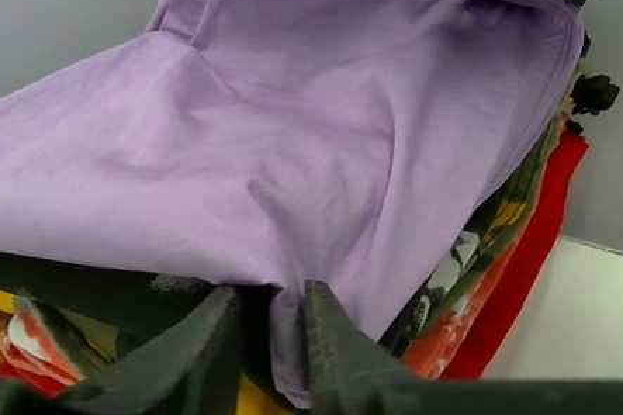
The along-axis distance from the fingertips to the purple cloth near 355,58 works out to 11.5 cm.
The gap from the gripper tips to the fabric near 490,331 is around 18.0 cm.
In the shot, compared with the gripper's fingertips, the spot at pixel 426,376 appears lower.
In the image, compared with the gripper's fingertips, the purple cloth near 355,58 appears higher.
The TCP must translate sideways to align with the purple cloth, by 3.0 cm right.
